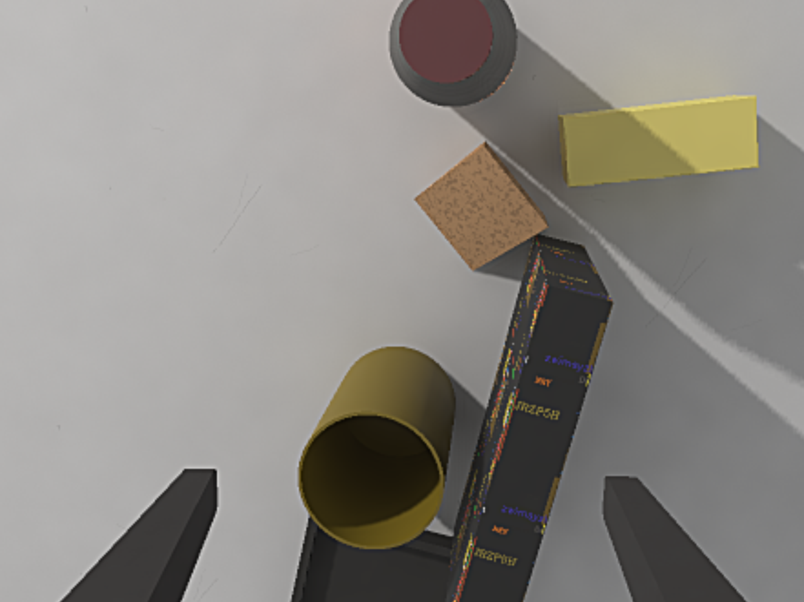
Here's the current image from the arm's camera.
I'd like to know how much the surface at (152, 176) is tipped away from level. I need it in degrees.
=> 0 deg
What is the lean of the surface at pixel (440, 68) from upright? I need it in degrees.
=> 90 deg
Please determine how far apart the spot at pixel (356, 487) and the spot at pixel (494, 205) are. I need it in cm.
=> 14.6 centimetres
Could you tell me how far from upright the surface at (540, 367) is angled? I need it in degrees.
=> 90 deg
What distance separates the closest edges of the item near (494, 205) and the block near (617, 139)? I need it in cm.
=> 1.7 centimetres
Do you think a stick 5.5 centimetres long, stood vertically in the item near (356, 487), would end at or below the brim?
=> yep
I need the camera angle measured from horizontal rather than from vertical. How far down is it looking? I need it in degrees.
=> 75 deg
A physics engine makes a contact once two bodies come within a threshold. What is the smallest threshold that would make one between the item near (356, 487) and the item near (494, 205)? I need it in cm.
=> 4.9 centimetres
